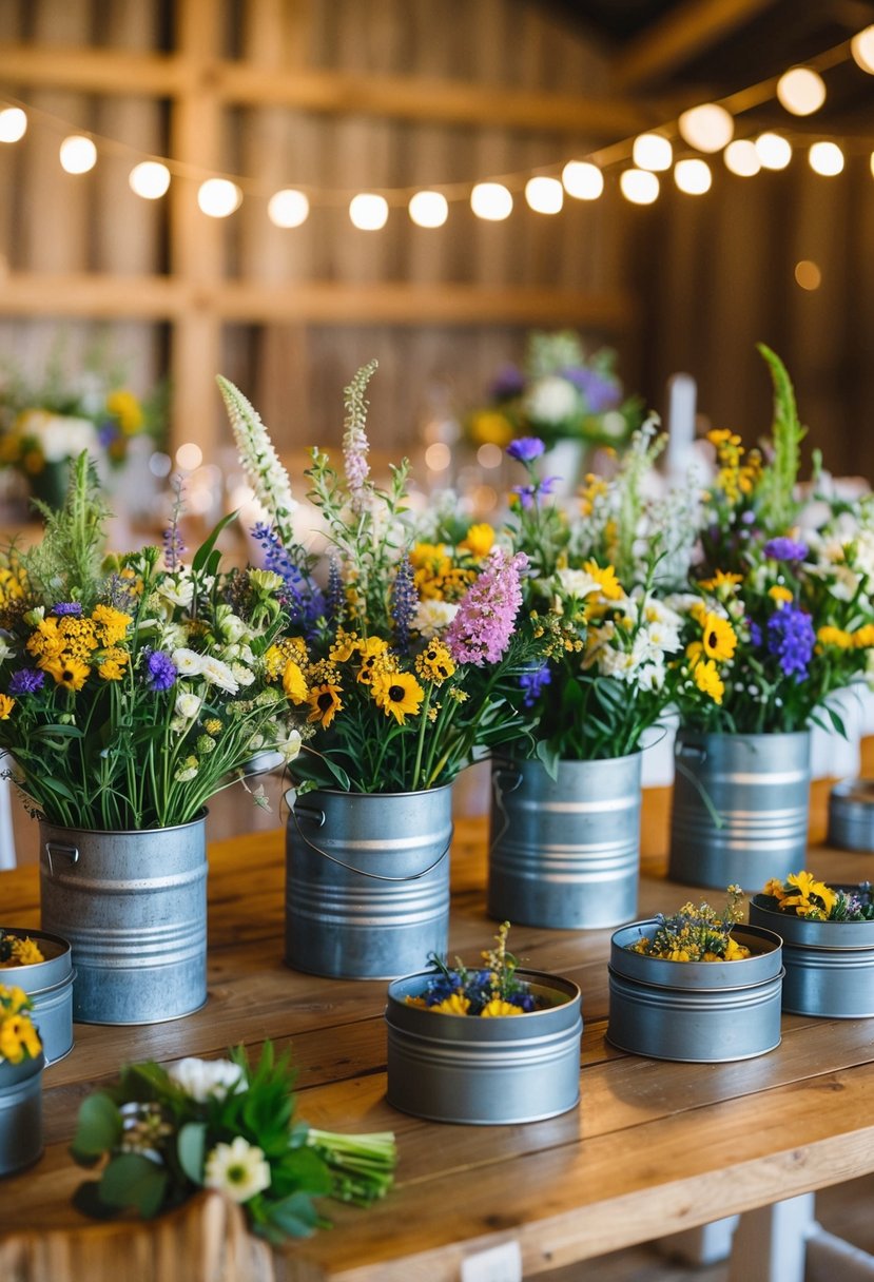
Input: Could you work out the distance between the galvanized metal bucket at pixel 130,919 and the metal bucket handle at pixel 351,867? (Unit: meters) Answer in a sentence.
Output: The distance from the galvanized metal bucket at pixel 130,919 to the metal bucket handle at pixel 351,867 is 0.21 meters.
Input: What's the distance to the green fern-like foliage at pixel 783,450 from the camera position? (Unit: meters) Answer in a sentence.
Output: By my estimate, the green fern-like foliage at pixel 783,450 is 2.48 meters from the camera.
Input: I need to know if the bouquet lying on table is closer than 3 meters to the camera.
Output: yes
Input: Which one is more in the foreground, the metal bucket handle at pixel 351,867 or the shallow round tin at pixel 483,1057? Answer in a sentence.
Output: Of the metal bucket handle at pixel 351,867 and the shallow round tin at pixel 483,1057, the one in front from the camera's view is the shallow round tin.
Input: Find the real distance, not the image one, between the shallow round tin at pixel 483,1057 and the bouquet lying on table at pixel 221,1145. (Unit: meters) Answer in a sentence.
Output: The shallow round tin at pixel 483,1057 and the bouquet lying on table at pixel 221,1145 are 0.25 meters apart.
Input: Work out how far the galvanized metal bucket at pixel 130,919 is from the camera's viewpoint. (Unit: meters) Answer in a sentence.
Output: The range from the camera to the galvanized metal bucket at pixel 130,919 is 2.00 meters.
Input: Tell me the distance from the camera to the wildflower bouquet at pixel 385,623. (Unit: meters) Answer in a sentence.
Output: Seen from the camera, the wildflower bouquet at pixel 385,623 lies at a depth of 2.18 meters.
